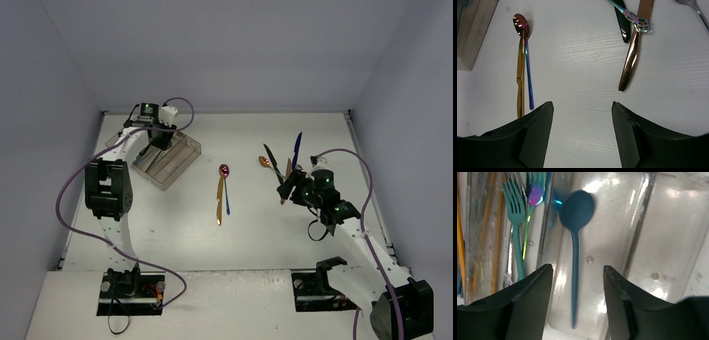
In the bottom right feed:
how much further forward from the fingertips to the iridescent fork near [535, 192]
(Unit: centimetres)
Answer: 10.3 cm.
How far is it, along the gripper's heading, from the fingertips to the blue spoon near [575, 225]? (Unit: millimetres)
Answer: It's 71 mm.
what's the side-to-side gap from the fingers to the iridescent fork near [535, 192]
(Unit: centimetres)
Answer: 5.2 cm to the left, roughly.
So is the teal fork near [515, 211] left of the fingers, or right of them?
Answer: The teal fork near [515, 211]? left.
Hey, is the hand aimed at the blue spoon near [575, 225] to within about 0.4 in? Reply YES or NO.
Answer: NO.
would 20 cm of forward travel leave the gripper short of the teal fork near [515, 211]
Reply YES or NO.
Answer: NO.
